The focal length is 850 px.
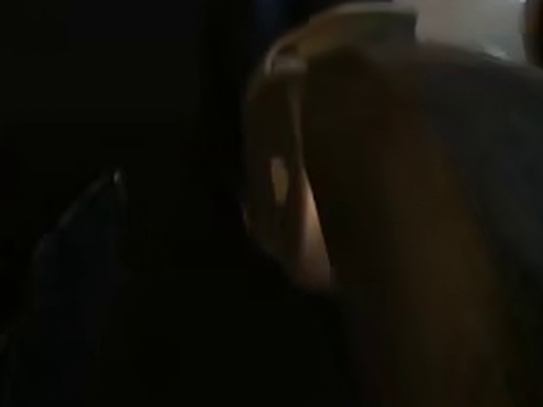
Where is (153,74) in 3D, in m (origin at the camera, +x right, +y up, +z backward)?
(-0.086, 0.096, -0.628)

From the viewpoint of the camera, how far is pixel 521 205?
0.414 ft

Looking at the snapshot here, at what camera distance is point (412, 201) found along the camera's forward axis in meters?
0.139

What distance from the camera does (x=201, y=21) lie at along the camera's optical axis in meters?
0.627

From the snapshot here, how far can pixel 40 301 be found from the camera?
89 mm

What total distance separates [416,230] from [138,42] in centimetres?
51.7

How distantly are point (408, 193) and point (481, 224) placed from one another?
0.061 ft

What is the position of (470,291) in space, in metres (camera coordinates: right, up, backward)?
(0.028, -0.012, -0.118)

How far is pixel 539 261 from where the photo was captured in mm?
116

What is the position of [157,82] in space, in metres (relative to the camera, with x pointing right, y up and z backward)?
(-0.083, 0.090, -0.629)

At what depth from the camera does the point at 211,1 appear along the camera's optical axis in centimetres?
62.5

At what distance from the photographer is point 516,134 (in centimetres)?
14.3

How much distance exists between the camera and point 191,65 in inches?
24.89

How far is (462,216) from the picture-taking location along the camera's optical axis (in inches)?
5.09
